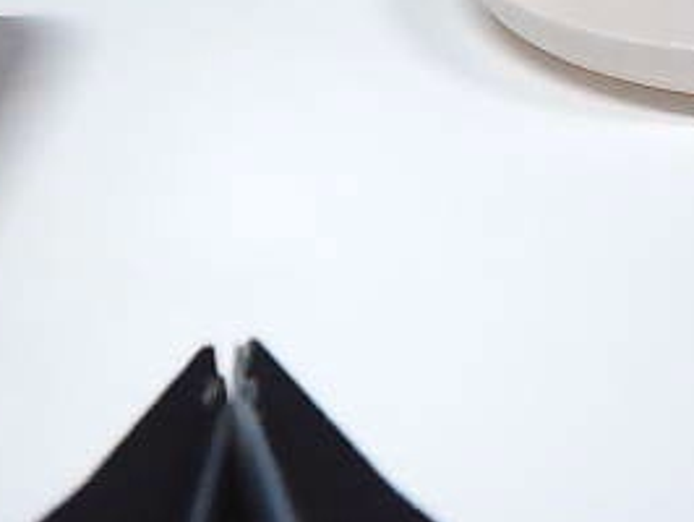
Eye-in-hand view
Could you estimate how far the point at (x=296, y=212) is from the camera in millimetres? Estimated at 347 millimeters.
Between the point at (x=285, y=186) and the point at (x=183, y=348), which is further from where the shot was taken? The more distant is the point at (x=285, y=186).
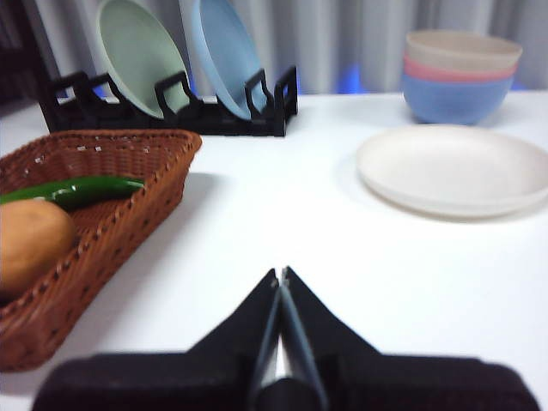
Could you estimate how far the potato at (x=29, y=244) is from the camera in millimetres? Estimated at 268 millimeters.
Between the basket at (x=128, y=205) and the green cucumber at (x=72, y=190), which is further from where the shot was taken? The more distant is the green cucumber.
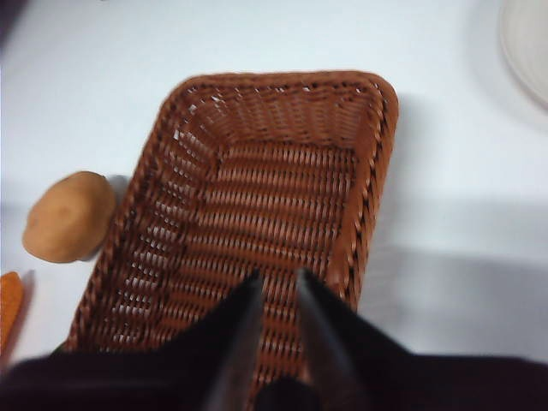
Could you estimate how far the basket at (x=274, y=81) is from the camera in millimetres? Estimated at 291 millimeters.
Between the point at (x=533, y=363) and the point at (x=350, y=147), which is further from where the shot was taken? The more distant is the point at (x=350, y=147).
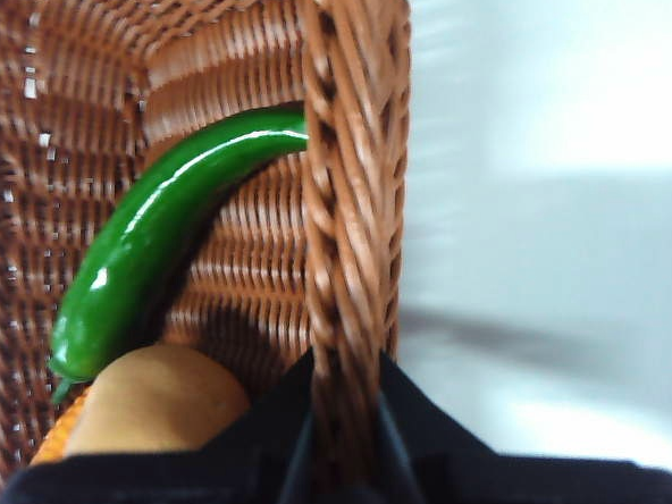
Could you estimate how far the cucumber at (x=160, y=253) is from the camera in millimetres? Estimated at 180 millimeters.
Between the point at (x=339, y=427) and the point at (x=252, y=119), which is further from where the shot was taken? The more distant is the point at (x=252, y=119).
